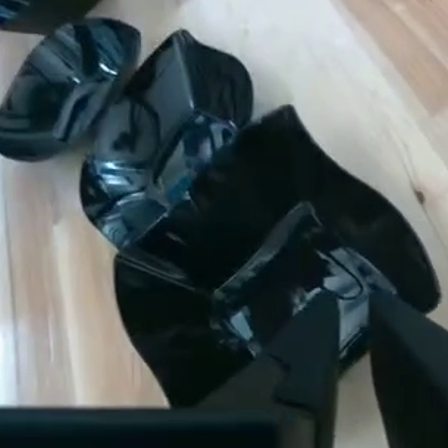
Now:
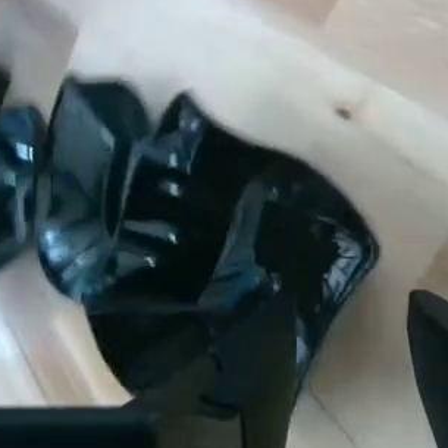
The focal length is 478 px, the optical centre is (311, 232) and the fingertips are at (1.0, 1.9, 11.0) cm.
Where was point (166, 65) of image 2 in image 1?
[277, 67]
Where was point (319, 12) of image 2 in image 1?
[436, 102]
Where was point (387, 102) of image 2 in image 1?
out of view
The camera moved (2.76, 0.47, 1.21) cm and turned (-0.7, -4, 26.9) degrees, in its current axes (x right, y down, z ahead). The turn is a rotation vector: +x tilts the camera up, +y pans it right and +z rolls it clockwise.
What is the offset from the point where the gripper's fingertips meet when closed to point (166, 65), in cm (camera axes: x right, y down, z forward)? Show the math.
Same point in image 1: (277, 67)
Lens distortion: small
With the camera's turn undone = (277, 67) rotated by (0.7, 4, -26.9) degrees = (237, 87)
Parallax in x = 237 - 166 = 71 px
Pixels from centre = 237 - 311 = -74 px
Depth = (focal length * move right - pixels from centre * move ahead) / parallax = (478 * 2.76 - (-74) * 1.21) / 71 = (1319.28 - (-89.54)) / 71 = 1408.82 / 71 = 19.8 cm
Right of the camera = (x - centre x) * depth / focal length = (166 - 311) * 19.8 / 478 = -6.0 cm
Down from the camera = (y - centre y) * depth / focal length = (65 - 232) * 19.8 / 478 = -6.9 cm
Offset = (right, down, depth) - fingertips = (-6.0, -6.9, 19.8) - (1.0, 1.9, 11.0) = (-7.0, -8.8, 8.8) cm
Would closing now pinch that exact spot? no
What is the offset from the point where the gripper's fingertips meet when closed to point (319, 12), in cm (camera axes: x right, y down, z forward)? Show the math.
Same point in image 1: (436, 102)
Lens distortion: small
With the camera's turn undone = (436, 102) rotated by (0.7, 4, -26.9) degrees = (396, 43)
Parallax in x = 396 - 319 = 77 px
Pixels from centre = 396 - 311 = 85 px
Depth = (focal length * move right - pixels from centre * move ahead) / parallax = (478 * 2.76 - 85 * 1.21) / 77 = (1319.28 - 102.85) / 77 = 1216.43 / 77 = 15.8 cm
Right of the camera = (x - centre x) * depth / focal length = (319 - 311) * 15.8 / 478 = 0.3 cm
Down from the camera = (y - centre y) * depth / focal length = (12 - 232) * 15.8 / 478 = -7.3 cm
Offset = (right, down, depth) - fingertips = (0.3, -7.3, 15.8) - (1.0, 1.9, 11.0) = (-0.7, -9.2, 4.8) cm
Would closing now pinch that exact spot? no
